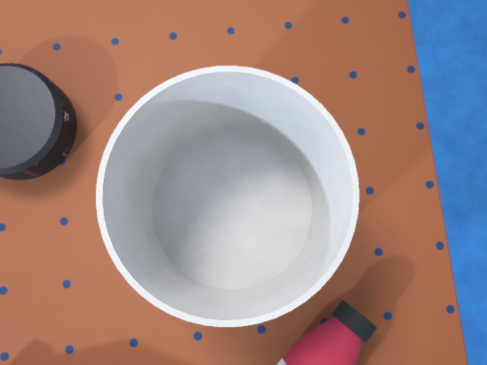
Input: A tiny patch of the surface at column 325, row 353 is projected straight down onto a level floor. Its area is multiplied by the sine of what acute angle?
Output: 60°
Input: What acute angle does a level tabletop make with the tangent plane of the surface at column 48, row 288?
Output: 0°
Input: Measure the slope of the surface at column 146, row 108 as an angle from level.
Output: 89°
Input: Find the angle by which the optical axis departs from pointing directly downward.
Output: 8°
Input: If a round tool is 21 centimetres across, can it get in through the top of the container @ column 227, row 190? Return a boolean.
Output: False
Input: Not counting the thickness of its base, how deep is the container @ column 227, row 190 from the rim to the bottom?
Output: 11 centimetres
